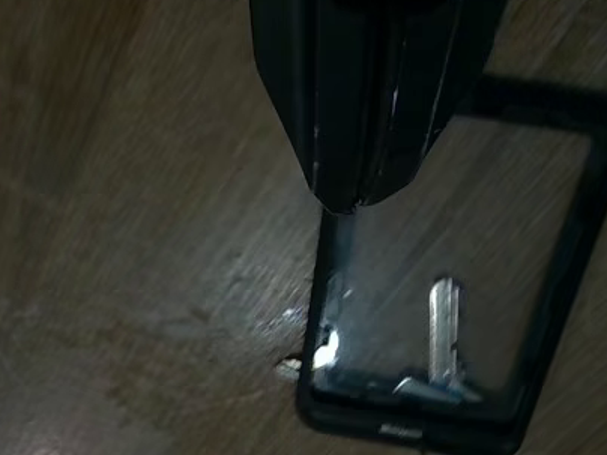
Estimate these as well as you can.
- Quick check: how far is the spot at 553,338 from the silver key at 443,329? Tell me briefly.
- Roughly 2.9 cm.
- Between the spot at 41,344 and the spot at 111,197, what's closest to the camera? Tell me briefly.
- The spot at 111,197, it seems.
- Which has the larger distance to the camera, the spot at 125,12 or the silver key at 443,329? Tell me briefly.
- Probably the silver key at 443,329.
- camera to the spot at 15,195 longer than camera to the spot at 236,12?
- Yep.
